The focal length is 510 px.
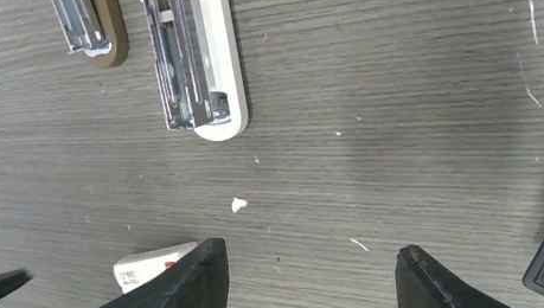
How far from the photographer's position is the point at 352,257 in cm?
22.8

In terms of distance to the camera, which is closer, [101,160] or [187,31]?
[187,31]

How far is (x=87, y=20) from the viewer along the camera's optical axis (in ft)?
0.830

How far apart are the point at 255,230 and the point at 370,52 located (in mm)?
105

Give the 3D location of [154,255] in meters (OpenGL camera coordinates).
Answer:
(-0.062, -0.054, -0.275)

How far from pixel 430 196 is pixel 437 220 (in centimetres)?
1.1

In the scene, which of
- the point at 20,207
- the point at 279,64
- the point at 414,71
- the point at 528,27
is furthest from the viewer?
the point at 20,207

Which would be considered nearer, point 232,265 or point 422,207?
point 422,207

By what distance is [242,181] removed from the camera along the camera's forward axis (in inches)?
9.83

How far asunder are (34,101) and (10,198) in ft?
0.268

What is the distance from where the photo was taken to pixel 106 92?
28.2cm

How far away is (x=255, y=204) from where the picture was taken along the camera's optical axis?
24.9 cm

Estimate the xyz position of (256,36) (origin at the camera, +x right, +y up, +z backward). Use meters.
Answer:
(-0.006, 0.050, -0.225)

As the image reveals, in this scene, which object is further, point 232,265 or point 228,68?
point 232,265

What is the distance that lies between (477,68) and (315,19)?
6.6cm

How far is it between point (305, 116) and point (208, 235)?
9.0cm

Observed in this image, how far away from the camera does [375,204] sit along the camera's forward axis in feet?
0.707

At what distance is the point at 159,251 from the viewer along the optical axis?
0.918 ft

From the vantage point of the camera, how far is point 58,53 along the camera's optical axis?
0.962 ft

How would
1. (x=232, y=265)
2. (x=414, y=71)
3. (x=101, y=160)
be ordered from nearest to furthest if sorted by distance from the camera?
(x=414, y=71)
(x=232, y=265)
(x=101, y=160)

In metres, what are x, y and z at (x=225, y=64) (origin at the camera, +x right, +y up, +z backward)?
(-0.019, 0.037, -0.223)

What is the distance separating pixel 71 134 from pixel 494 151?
0.231m

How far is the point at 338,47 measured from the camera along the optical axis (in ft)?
0.677
